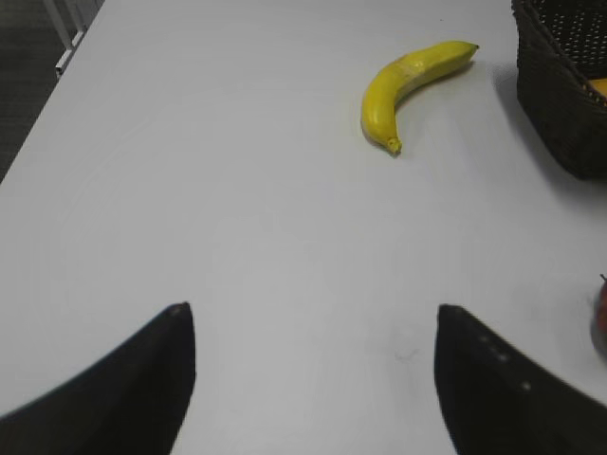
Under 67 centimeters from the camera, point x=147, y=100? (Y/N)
Y.
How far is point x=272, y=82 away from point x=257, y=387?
Somewhere around 34.2 centimeters.
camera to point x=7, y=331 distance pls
Around 34.7 centimeters.
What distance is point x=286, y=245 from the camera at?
It's roughly 38.8 centimeters from the lens.
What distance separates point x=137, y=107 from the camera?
Estimated at 50.5 centimeters.
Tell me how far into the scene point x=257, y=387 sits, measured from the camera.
That's 31.7 centimeters.
